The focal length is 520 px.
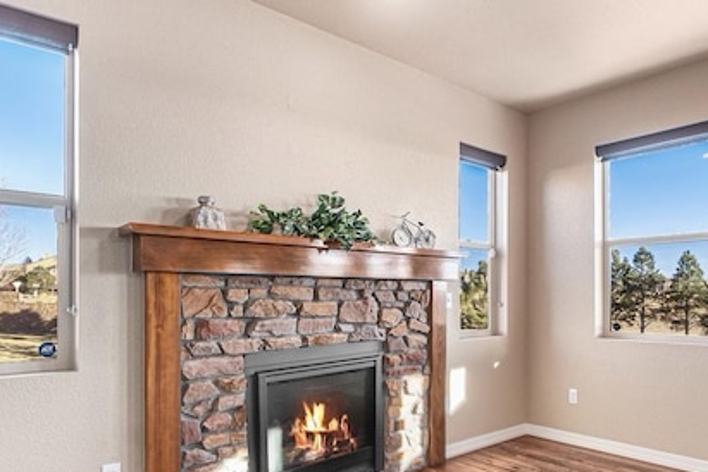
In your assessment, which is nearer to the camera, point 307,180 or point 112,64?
point 112,64

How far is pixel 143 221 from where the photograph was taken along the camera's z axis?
2.77 m

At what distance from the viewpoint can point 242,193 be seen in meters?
3.09

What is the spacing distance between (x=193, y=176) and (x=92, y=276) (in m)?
0.70

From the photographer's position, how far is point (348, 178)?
139 inches

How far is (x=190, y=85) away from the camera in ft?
9.74

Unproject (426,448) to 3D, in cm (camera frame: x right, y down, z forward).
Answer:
(52, 154, 362)

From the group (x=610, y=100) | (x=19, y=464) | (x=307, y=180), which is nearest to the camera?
(x=19, y=464)

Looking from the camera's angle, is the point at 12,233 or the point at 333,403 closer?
the point at 12,233

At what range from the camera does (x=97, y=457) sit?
2533 millimetres

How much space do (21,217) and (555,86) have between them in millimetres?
3572

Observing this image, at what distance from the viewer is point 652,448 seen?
138 inches

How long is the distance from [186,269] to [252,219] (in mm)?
517

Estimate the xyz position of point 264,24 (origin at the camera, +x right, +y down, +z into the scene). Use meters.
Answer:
(-0.49, -1.20, 3.25)

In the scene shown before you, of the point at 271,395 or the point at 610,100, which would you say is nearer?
the point at 271,395

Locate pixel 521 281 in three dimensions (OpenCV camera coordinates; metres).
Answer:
(1.50, 0.41, 4.51)

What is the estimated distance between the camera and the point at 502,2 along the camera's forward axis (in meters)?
2.96

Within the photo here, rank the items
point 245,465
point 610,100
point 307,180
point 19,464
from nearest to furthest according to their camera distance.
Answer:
point 19,464
point 245,465
point 307,180
point 610,100

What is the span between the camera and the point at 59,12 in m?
2.67

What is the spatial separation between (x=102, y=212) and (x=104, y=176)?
0.17m

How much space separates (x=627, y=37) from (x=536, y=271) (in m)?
2.01

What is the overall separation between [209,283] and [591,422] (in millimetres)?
3125

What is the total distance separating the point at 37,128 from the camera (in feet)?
8.73
